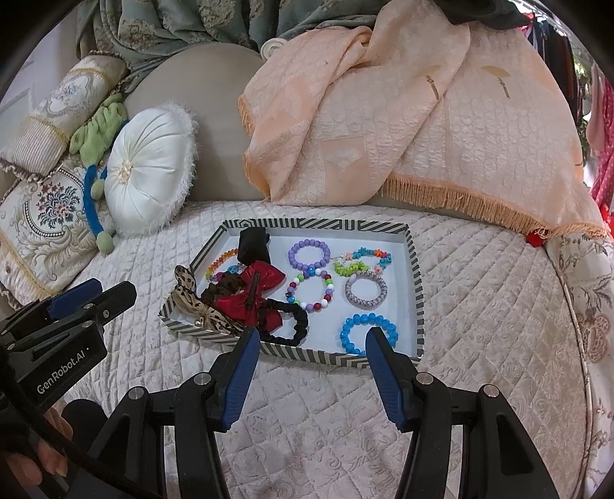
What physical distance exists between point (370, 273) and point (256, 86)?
1.581 ft

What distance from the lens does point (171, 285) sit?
0.37 m

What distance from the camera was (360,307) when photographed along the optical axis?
0.959 ft

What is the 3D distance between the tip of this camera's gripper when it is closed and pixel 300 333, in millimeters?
143

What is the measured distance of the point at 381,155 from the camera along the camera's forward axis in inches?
14.64

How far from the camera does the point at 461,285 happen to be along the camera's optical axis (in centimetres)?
29.3

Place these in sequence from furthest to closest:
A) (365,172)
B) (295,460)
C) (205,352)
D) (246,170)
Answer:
(246,170)
(365,172)
(205,352)
(295,460)

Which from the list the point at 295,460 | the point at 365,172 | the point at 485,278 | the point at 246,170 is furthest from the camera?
the point at 246,170

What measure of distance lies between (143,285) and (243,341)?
1.325ft

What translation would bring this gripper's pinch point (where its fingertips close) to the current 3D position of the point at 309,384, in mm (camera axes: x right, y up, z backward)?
(0, -81, -100)

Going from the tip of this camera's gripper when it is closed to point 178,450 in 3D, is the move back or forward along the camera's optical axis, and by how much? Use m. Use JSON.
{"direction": "back", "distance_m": 0.086}

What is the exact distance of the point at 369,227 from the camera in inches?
14.55

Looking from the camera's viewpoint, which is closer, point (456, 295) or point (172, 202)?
point (456, 295)

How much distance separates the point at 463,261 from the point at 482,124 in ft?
0.87

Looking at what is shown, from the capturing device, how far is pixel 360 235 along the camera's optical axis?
382mm

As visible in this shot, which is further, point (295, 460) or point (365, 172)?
point (365, 172)

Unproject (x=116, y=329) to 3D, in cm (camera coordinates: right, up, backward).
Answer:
(-33.5, -10.0, -30.4)

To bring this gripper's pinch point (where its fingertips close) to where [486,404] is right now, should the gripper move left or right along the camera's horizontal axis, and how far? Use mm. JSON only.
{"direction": "right", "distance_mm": 60}

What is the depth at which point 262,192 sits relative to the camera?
0.54m

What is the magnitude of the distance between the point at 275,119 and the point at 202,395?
0.48 meters

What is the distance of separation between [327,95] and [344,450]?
556 millimetres

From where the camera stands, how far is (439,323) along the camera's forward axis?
259mm

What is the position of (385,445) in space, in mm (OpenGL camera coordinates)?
(72, -162, -169)

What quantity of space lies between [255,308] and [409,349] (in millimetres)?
190

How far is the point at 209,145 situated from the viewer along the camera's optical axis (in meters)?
0.53

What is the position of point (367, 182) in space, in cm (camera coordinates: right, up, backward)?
(11.2, 16.9, -41.6)
